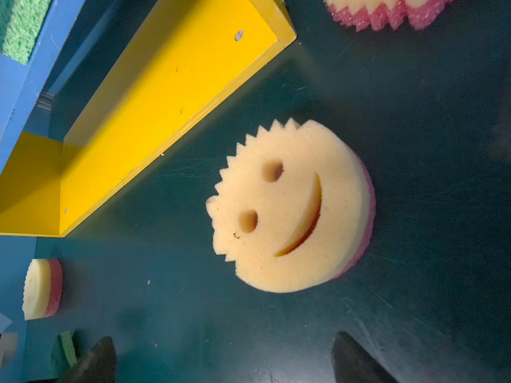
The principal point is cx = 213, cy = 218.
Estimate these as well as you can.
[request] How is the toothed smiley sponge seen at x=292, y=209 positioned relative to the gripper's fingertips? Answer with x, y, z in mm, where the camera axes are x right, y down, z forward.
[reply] (44, -47, 53)
